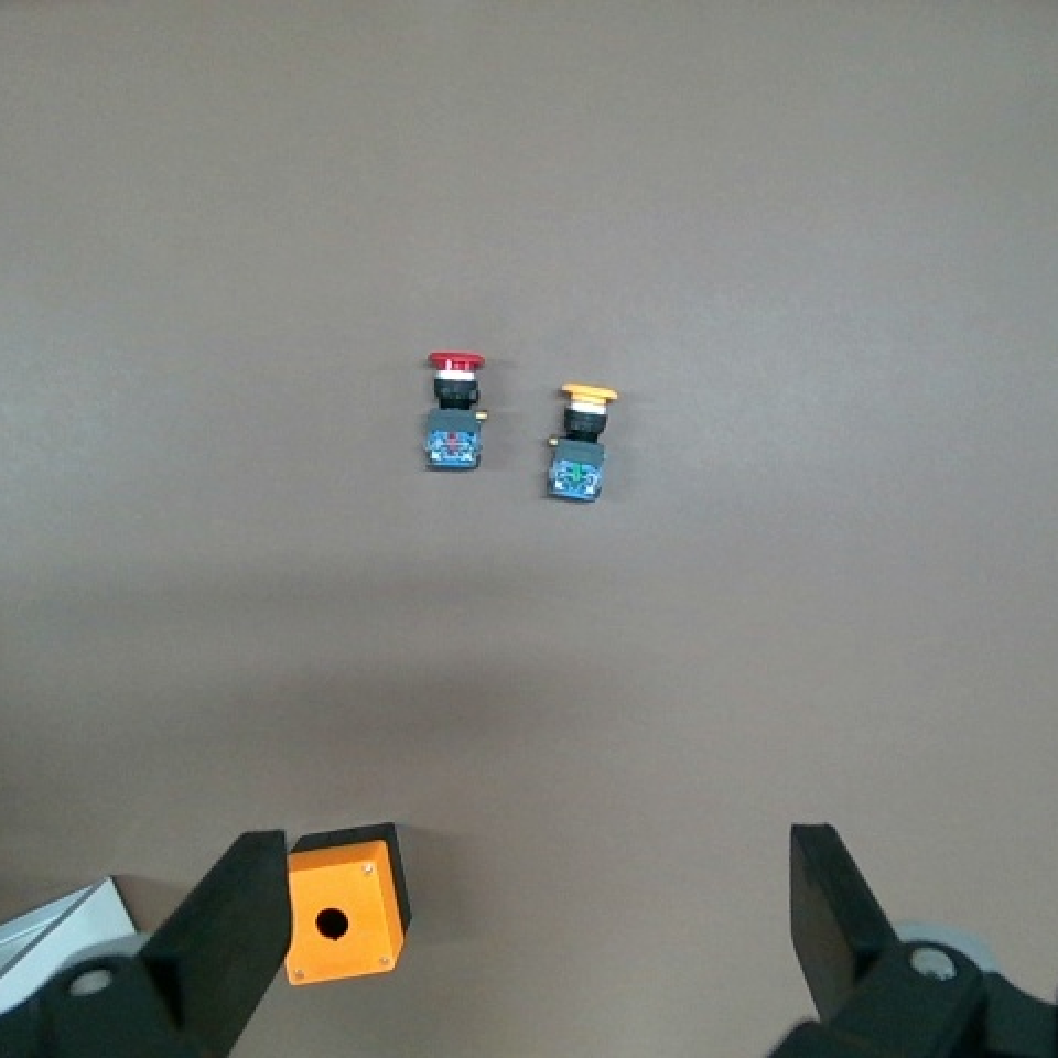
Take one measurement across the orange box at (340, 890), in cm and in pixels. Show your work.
True size ~ 9.7 cm
Edges: (332, 831), (352, 975)
Size in pixels = sqrt((352 - 332)**2 + (975 - 831)**2) = 145 px
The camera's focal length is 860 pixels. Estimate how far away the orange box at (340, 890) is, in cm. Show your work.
Distance = focal length * true size / size in pixels = 860 * 9.7 / 145 = 57.5 cm
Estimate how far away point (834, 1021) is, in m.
0.093
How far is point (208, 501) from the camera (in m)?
0.603
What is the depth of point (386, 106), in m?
0.583
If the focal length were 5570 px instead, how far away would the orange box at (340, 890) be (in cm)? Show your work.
Distance = focal length * true size / size in pixels = 5570 * 9.7 / 145 = 372.6 cm
